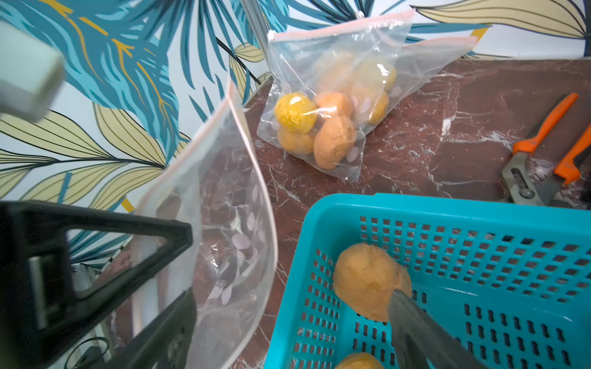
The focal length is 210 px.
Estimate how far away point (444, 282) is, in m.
0.22
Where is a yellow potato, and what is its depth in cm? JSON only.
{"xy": [296, 114], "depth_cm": 31.3}
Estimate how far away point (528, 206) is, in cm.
15.0
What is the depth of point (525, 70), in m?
0.33
